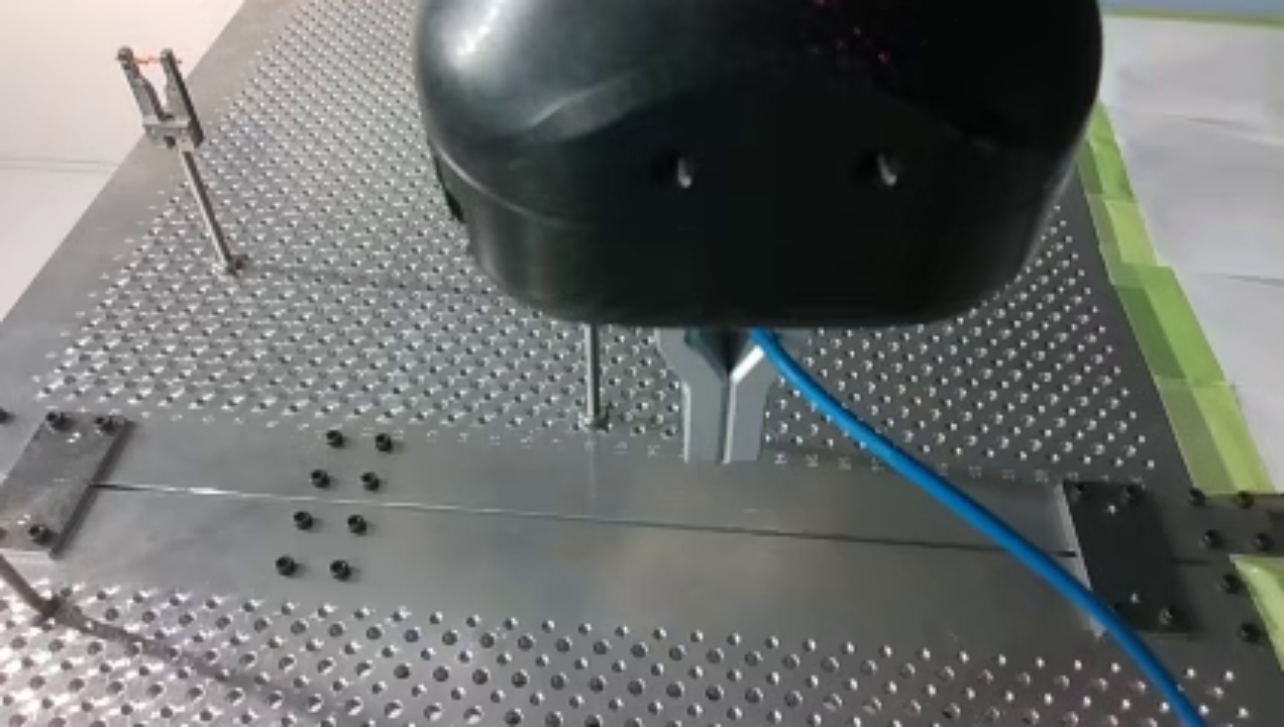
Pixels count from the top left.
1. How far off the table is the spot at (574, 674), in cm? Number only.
0.0
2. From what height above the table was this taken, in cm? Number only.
45.4
